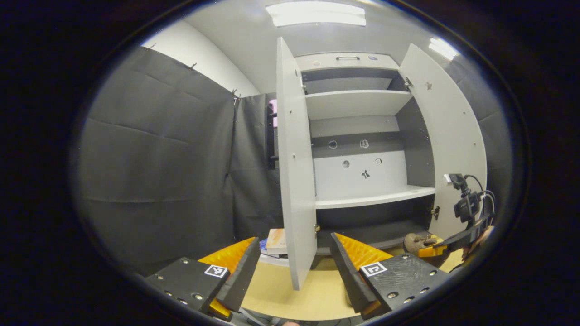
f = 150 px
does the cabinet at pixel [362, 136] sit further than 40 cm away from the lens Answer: Yes
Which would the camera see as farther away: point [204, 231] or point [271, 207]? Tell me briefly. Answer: Looks like point [271, 207].
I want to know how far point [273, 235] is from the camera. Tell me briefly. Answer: Maybe 66.2 cm.
